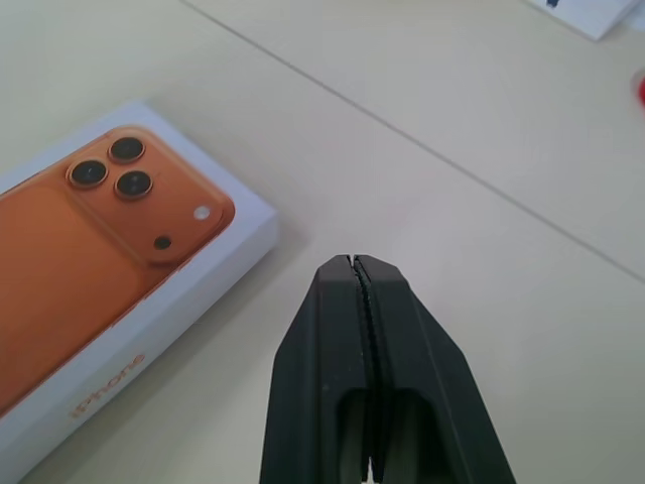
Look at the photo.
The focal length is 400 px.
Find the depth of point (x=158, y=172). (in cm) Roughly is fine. 18 cm
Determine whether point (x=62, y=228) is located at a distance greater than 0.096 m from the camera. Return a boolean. true
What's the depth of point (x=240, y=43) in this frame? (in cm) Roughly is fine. 29 cm
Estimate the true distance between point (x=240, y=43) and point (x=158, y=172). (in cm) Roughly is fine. 16 cm
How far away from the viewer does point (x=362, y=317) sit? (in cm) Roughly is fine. 7 cm
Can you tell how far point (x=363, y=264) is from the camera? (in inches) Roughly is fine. 3 in
